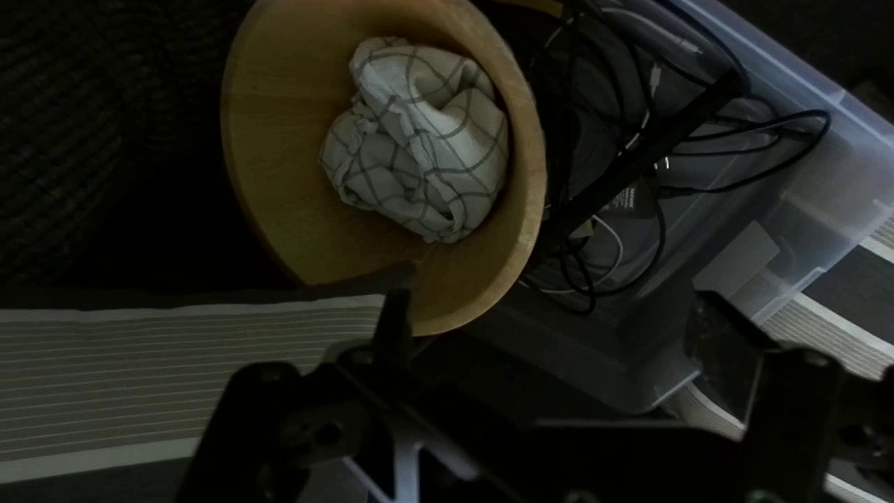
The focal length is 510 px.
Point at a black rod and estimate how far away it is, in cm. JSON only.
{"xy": [642, 161], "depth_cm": 49.9}
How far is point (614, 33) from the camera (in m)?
0.522
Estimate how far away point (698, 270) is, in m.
0.626
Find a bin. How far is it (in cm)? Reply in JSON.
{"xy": [831, 175], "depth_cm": 51.4}
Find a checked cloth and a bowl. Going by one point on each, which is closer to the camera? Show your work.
Checked cloth: at (426, 140), depth ≈ 45.2 cm
Bowl: at (279, 154), depth ≈ 50.5 cm
Compare the depths: 45.2 < 50.5
Closer to the camera: checked cloth
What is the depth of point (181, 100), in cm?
46.8
